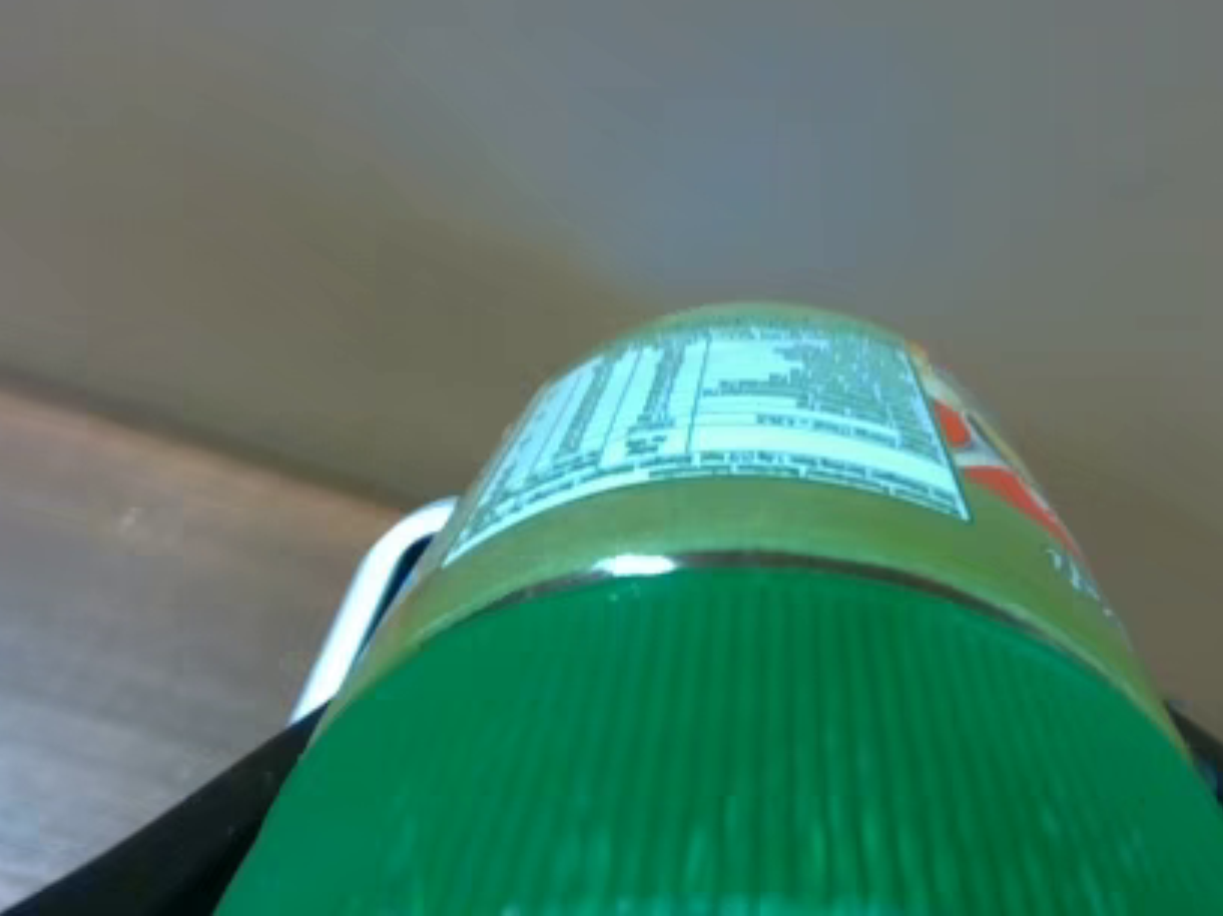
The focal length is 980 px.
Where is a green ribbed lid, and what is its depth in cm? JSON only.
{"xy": [689, 740], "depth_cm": 5.5}
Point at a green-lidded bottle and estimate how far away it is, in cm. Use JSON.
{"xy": [749, 686], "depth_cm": 5.8}
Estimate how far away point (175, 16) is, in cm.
24.2
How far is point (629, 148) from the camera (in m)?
0.240
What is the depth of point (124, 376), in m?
0.347
